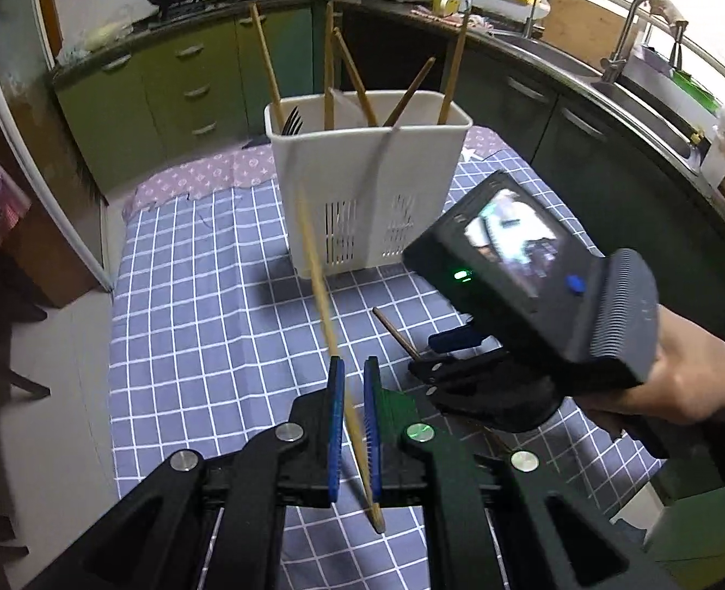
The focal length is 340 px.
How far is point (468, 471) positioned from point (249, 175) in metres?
0.429

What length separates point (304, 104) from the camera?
221mm

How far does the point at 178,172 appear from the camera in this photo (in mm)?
409

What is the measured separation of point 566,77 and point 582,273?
827 mm

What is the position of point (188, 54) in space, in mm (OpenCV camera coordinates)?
(-772, -1073, 1061)

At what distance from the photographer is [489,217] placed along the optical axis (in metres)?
0.143

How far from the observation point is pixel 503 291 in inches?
5.00

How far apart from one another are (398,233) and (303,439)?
0.791 ft

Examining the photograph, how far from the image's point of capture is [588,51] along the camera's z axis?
0.770 meters

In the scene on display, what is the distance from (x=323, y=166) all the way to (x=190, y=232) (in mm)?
222

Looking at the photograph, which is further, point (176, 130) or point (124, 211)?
point (176, 130)

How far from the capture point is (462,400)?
0.184 meters

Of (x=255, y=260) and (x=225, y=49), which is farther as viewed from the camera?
(x=225, y=49)

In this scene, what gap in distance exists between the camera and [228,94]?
4.454ft

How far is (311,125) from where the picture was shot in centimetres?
23.3

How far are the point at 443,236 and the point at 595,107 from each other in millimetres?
791

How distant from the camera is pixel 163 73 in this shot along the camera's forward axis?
1.055m

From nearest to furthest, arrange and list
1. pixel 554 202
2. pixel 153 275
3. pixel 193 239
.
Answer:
pixel 153 275
pixel 193 239
pixel 554 202

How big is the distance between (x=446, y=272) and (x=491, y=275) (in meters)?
0.019

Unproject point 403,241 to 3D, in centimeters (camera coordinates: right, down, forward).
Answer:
(3.8, -5.0, 30.7)

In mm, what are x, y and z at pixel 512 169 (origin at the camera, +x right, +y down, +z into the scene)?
(234, -192, 455)

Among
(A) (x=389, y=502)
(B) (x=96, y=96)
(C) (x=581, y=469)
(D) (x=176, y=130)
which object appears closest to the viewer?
(A) (x=389, y=502)

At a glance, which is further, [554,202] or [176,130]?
[176,130]
